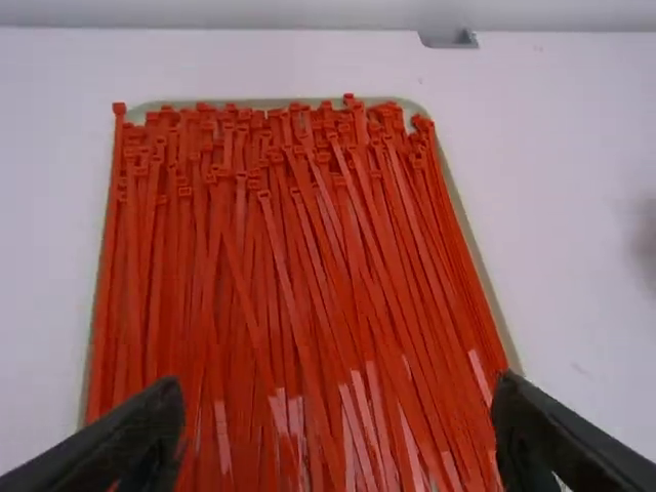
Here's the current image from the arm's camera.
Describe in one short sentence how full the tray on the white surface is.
The tray is full, covered nearly edge to edge with red cable ties.
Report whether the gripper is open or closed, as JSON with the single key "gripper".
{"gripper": "open"}
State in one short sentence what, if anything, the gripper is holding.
The gripper isn't holding anything.
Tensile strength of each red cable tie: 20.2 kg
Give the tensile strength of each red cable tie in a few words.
20.2 kg
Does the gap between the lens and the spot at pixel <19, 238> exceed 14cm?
yes
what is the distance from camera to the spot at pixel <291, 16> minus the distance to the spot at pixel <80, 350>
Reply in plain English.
Just about 19.2cm.
